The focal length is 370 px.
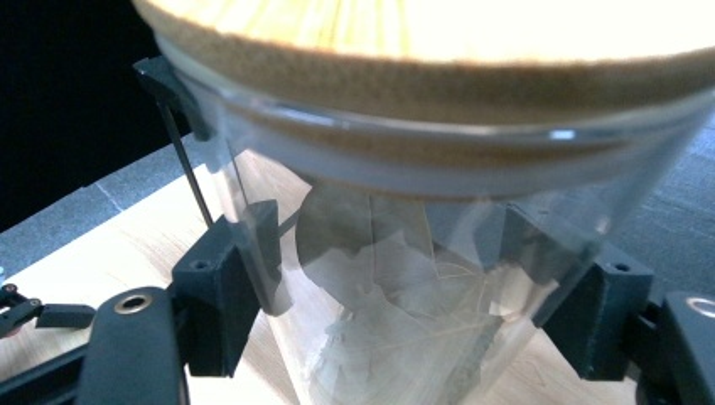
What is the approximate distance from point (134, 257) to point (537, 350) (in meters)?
0.424

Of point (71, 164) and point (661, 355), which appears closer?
point (661, 355)

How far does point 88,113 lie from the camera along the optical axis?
1.064 meters

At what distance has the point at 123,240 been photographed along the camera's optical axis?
422 mm

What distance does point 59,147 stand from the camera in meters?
1.054

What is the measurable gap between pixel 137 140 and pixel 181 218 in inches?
38.09

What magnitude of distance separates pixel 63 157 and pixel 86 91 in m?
0.214

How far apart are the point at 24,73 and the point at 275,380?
1.074 meters

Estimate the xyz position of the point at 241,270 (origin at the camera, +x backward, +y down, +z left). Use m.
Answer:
(-0.084, 0.016, 0.026)

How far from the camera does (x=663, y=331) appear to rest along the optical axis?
6.4 centimetres

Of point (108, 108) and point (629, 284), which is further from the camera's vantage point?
point (108, 108)

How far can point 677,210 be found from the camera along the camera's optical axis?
0.155m

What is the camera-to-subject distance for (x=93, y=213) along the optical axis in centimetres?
130.3

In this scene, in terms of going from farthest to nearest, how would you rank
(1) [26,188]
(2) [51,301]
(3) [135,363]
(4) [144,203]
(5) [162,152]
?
(5) [162,152]
(1) [26,188]
(4) [144,203]
(2) [51,301]
(3) [135,363]

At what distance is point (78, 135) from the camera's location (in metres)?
1.077

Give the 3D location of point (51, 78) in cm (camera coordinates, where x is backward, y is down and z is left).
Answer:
(-95.5, -32.4, 80.1)

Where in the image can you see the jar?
(397, 336)

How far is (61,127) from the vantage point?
103.1 centimetres
